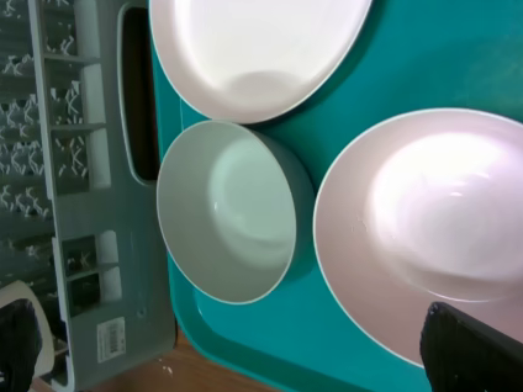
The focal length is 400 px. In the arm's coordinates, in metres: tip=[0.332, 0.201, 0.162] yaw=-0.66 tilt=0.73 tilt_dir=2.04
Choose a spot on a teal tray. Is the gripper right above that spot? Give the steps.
Teal tray: pixel (449, 52)
Where the gripper would land: (415, 208)
Offset right in the picture ≈ 0.010 m
Offset up in the picture ≈ 0.083 m
Picture right, in the arm's axes = (cos(yaw), sin(yaw)) = (cos(-0.66), sin(-0.66)) = (0.790, -0.613)
Picture up, in the arm's axes = (-sin(yaw), cos(yaw)) = (0.613, 0.790)
Move = offset right × picture right + offset up × picture up = 0.010 × (0.790, -0.613) + 0.083 × (0.613, 0.790) = (0.059, 0.059) m
Target = tip + move = (0.332, 0.201) + (0.059, 0.059) = (0.391, 0.260) m
Distance to move = √(0.059² + 0.059²) = 0.083 m
Lined up (within 0.02 m)? 0.083 ≥ 0.02, so no
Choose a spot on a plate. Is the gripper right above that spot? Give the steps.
Plate: pixel (258, 16)
Where the gripper would land: (415, 208)
Offset right in the picture ≈ -0.109 m
Offset up in the picture ≈ 0.118 m
Picture right, in the arm's axes = (cos(yaw), sin(yaw)) = (cos(-0.66), sin(-0.66)) = (0.790, -0.613)
Picture up, in the arm's axes = (-sin(yaw), cos(yaw)) = (0.613, 0.790)
Move = offset right × picture right + offset up × picture up = -0.109 × (0.790, -0.613) + 0.118 × (0.613, 0.790) = (-0.014, 0.160) m
Target = tip + move = (0.332, 0.201) + (-0.014, 0.160) = (0.318, 0.361) m
Distance to move = √((-0.014)² + 0.160²) = 0.161 m
Lined up (within 0.02 m)? 0.161 ≥ 0.02, so no
